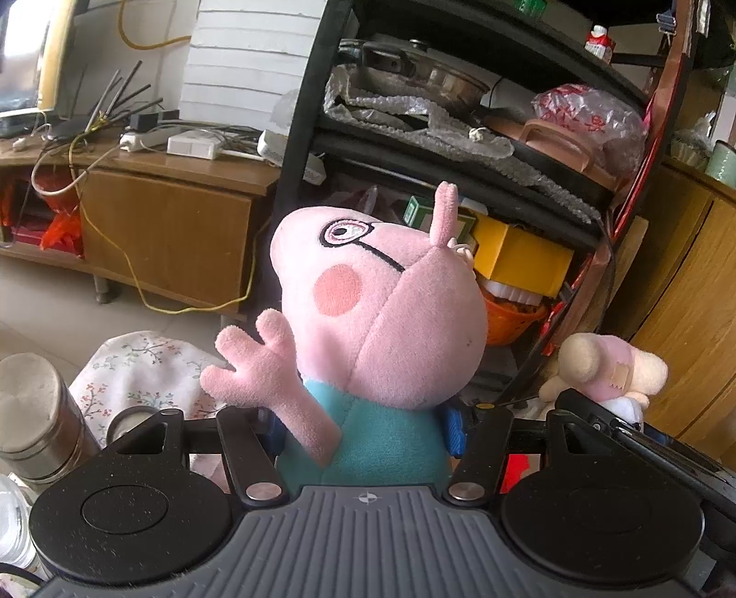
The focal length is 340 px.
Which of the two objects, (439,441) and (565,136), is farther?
(565,136)

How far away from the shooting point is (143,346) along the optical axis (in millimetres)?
347

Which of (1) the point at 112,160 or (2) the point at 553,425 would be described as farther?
(1) the point at 112,160

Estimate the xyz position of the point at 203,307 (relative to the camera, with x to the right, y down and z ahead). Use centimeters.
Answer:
(-31.6, -0.5, 61.3)

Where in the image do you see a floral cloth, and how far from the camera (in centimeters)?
[138,368], 32.3 centimeters

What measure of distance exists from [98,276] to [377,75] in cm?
75.6

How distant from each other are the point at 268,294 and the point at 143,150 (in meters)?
0.402

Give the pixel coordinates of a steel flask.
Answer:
[35, 414]

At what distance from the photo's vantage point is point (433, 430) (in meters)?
0.103

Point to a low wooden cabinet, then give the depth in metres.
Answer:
[170, 226], 0.535 metres

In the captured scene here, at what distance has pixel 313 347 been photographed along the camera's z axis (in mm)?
106

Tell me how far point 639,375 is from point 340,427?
168mm

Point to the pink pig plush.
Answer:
(382, 317)

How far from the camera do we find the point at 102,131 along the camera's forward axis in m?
0.527

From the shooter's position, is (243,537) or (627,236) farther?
(627,236)

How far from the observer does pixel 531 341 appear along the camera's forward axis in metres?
0.730

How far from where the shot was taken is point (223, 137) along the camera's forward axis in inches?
22.73

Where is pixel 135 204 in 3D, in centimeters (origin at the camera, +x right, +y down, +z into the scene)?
(-42.9, -19.6, 50.9)

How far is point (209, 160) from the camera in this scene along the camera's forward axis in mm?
548

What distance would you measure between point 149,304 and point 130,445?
0.688 metres

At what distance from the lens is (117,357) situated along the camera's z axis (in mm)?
320
